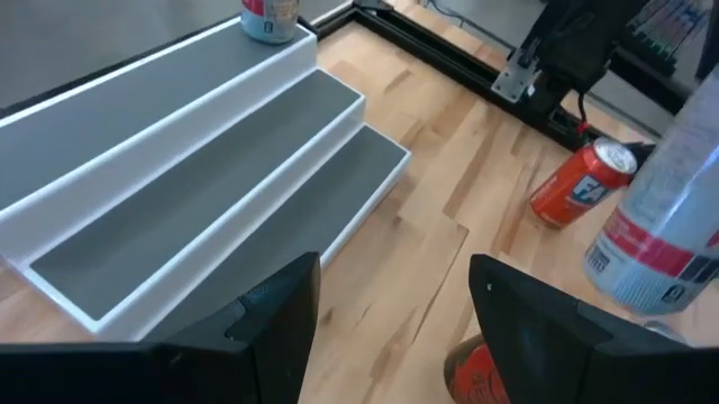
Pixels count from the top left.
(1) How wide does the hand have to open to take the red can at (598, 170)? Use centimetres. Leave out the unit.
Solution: 6.5
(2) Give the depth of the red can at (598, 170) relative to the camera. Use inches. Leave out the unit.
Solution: 16.3
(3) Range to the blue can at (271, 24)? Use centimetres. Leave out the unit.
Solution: 36.0
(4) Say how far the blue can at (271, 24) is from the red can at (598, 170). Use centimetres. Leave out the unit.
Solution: 39.1
